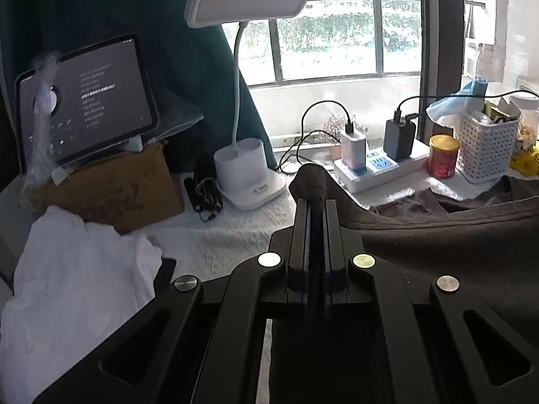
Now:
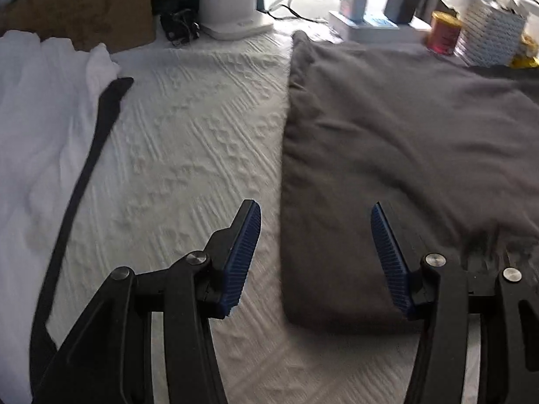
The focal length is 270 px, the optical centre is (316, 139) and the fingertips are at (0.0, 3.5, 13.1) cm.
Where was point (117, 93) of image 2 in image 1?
[166, 277]
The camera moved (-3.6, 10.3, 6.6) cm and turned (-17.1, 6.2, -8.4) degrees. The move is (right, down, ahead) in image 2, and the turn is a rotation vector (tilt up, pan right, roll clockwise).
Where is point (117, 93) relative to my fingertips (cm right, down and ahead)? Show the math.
Match in image 1: (166, 277)
Lens distortion: too large to triangulate
Depth ≈ 20.8 cm
Right of the camera ≈ -19.5 cm
Down from the camera ≈ -4.5 cm
From the fingertips = (right, down, depth) − fingertips = (-19.5, -4.5, 20.8) − (0.0, 3.5, 13.1) = (-19.5, -8.0, 7.7) cm
Would the fingertips close on that exact spot? no
